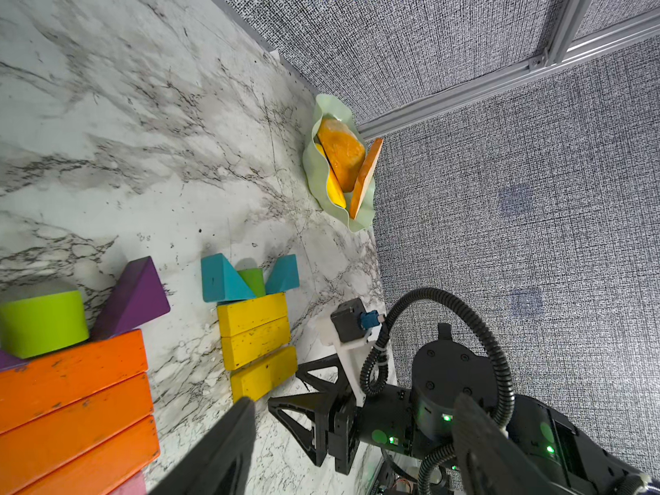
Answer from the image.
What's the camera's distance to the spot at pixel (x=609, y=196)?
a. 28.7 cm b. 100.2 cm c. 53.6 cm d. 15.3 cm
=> c.
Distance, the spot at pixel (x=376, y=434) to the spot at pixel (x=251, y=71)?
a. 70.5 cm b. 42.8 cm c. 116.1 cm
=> b.
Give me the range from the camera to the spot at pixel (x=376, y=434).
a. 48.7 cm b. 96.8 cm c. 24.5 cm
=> c.
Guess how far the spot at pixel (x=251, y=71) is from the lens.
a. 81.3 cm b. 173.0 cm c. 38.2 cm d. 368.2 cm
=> c.
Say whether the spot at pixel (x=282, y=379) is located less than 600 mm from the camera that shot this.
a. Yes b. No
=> a.
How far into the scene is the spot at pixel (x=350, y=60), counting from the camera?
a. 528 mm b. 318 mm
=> a.
